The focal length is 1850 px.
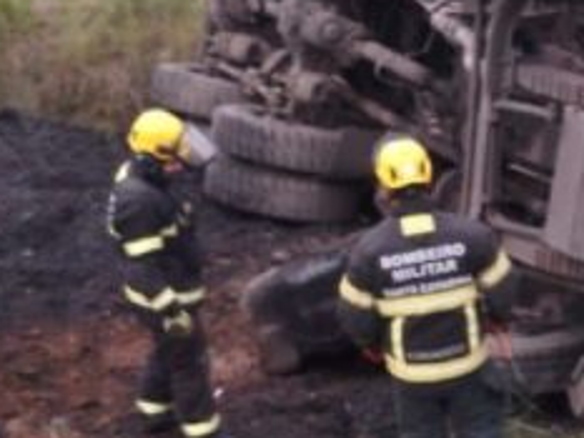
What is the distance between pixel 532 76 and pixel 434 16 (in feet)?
2.81

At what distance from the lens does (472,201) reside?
728cm

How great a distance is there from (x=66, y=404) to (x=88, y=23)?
15.6 ft

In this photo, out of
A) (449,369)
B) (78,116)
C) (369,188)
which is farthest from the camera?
(78,116)

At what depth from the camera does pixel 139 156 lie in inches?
272

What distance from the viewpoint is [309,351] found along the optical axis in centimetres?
776

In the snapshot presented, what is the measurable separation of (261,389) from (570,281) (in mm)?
1442

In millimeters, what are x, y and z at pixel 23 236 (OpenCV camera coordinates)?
(-1312, 85, 9380)

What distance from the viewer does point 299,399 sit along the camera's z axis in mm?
7579

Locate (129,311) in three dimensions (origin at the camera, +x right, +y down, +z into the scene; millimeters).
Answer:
(-724, 416, 8492)

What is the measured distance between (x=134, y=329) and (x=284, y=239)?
1.09m

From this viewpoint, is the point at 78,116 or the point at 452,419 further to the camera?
the point at 78,116

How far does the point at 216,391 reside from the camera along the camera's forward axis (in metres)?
7.78

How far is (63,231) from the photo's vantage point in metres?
9.42

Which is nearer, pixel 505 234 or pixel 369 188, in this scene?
pixel 505 234

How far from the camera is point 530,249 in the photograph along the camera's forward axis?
709 centimetres

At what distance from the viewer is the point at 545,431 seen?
7.11m

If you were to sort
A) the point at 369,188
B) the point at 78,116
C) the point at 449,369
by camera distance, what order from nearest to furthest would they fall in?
the point at 449,369 → the point at 369,188 → the point at 78,116

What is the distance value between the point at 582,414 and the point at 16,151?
14.8ft

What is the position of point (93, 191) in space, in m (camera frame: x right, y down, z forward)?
(-1.03, -0.15, 9.96)

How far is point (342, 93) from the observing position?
876 cm

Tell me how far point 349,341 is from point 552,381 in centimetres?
100
